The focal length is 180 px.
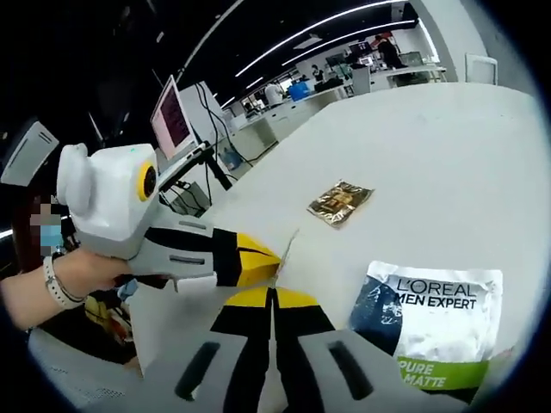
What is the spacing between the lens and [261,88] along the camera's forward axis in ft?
15.369

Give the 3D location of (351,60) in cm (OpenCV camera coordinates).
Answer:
(203.0, -377.6, 321.0)

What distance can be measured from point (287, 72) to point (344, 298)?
605.8cm

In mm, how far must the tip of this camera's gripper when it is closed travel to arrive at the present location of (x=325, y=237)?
67

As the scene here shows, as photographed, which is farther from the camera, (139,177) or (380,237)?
(380,237)

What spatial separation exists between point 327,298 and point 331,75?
18.466ft

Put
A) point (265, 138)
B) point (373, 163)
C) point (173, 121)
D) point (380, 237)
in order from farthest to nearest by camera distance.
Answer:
point (265, 138)
point (173, 121)
point (373, 163)
point (380, 237)

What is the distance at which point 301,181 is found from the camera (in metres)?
0.289

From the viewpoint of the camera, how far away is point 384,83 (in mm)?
1386

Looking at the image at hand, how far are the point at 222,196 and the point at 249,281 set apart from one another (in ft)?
1.054

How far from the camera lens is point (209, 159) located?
2.064ft

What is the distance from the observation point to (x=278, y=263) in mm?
158

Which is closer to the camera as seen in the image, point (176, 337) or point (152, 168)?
point (152, 168)

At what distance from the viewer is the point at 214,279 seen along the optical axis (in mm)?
121

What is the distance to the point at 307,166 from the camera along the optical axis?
32.7 centimetres

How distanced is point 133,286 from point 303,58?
6282mm

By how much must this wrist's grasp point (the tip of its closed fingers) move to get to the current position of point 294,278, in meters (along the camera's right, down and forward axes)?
(0.008, 0.009, 0.026)

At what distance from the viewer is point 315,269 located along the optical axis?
0.149 metres

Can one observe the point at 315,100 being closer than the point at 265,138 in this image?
Yes

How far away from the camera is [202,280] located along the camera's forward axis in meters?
0.116

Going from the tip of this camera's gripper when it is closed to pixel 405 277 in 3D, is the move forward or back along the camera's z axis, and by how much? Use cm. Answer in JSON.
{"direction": "back", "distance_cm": 3.2}

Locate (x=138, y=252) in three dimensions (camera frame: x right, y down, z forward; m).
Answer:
(-0.096, 0.032, 0.100)

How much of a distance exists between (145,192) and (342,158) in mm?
282

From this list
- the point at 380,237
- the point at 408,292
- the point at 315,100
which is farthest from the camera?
the point at 315,100

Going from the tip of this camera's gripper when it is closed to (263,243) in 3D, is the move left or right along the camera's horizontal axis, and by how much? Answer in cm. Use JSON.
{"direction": "left", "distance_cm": 2.2}

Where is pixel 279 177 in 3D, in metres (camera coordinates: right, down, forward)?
(0.013, -0.057, 0.350)

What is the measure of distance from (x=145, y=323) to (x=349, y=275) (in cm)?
29.6
